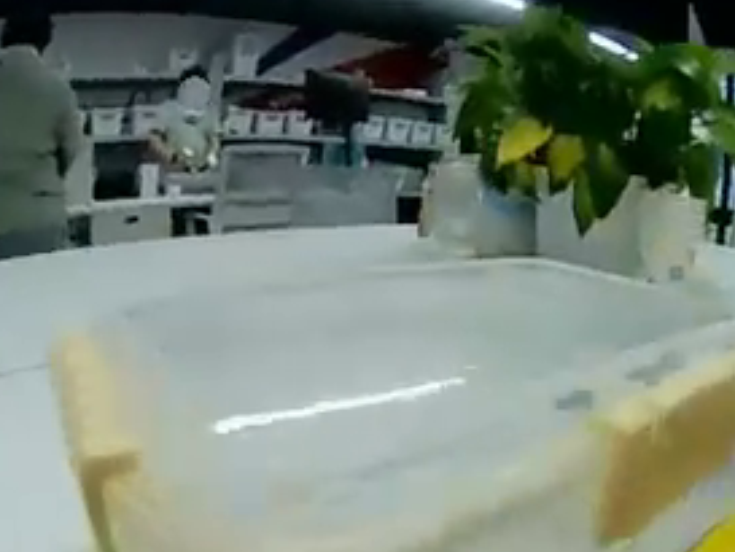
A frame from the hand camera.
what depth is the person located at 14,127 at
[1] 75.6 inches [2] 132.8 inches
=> 1
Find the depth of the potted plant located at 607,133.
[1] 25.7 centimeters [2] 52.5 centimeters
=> 2
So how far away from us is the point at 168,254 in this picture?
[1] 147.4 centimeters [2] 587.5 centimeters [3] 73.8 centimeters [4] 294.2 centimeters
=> 3
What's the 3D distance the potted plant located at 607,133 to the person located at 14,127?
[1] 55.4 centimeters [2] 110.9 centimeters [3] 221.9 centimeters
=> 3
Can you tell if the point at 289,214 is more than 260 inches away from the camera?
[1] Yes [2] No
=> 2
